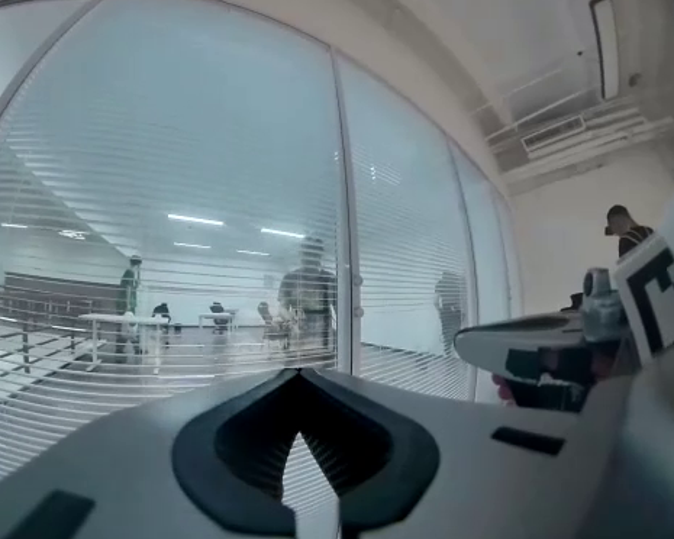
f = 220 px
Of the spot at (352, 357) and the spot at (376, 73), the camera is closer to the spot at (352, 357).
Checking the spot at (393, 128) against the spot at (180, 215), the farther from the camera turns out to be the spot at (393, 128).
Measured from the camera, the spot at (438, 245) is 873 mm away.
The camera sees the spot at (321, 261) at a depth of 546 mm.
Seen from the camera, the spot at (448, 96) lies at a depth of 1332 mm.
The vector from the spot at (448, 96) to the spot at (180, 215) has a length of 1921 mm.
